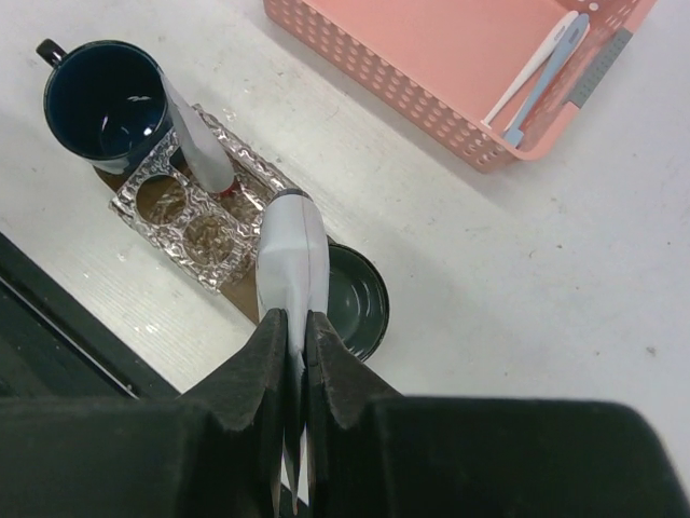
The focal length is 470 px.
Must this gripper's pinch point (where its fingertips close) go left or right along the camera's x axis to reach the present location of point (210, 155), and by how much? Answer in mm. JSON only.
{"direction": "left", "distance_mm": 66}

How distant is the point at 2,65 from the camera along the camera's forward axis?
420 mm

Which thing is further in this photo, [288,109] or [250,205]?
[288,109]

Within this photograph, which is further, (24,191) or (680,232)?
(680,232)

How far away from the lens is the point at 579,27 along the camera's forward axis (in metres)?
0.460

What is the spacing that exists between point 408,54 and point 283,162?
0.537 ft

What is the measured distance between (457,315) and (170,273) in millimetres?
271

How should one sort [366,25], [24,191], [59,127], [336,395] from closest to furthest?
[336,395] → [59,127] → [24,191] → [366,25]

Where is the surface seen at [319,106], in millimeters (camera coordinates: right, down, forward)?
(-25, -148, 452)

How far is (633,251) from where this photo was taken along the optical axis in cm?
47.6

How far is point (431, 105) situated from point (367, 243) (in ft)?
0.439

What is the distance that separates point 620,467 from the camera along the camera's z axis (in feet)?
0.106

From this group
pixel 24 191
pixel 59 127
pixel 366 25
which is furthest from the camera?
pixel 366 25

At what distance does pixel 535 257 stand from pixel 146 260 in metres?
0.369

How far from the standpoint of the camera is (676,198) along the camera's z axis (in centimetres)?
48.6

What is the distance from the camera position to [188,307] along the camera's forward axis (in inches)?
16.64

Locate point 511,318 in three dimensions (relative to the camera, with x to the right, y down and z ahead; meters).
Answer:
(0.156, 0.057, 0.457)

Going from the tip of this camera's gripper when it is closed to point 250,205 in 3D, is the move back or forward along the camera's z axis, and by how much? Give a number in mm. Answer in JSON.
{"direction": "forward", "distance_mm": 182}

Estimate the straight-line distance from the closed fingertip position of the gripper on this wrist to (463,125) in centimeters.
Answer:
30.5

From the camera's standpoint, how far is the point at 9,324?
1.320ft

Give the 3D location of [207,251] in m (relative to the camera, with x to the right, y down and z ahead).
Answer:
(-0.097, -0.005, 0.324)

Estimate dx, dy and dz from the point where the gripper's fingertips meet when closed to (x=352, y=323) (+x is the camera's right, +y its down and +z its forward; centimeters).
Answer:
(2.1, 2.7, 18.6)

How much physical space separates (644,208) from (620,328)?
120 millimetres

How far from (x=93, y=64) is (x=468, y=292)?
0.373 metres

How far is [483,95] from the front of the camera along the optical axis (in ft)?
1.533

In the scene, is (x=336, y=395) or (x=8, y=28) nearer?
(x=336, y=395)

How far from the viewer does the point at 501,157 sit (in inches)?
15.81
